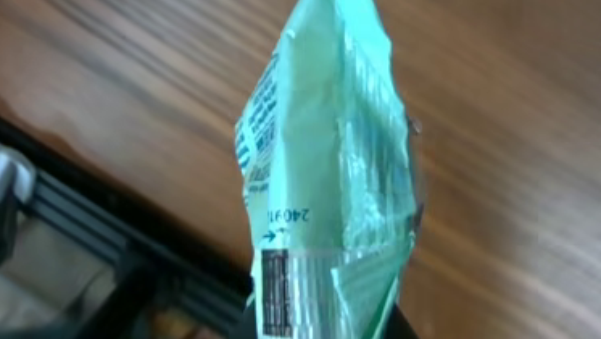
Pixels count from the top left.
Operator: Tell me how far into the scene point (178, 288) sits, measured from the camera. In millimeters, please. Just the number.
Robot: 371
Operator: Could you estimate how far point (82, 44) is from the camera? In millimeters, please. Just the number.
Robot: 302
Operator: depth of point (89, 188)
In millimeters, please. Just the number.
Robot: 362
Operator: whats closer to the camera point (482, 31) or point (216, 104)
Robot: point (482, 31)
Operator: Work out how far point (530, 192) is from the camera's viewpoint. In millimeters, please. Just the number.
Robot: 250
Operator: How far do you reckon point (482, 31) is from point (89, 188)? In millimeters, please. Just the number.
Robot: 274
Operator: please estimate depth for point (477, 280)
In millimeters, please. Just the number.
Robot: 295
